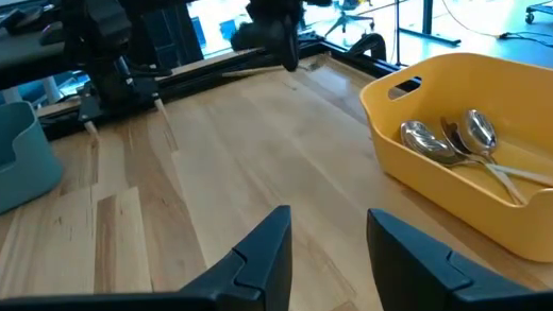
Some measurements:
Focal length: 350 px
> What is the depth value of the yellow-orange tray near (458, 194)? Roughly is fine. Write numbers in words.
twenty-four centimetres
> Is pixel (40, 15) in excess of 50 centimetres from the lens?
yes
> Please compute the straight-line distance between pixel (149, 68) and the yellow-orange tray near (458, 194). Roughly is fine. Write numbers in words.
fifty-eight centimetres
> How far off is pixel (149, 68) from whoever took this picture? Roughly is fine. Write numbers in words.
sixty-five centimetres
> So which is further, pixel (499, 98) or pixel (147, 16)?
pixel (147, 16)
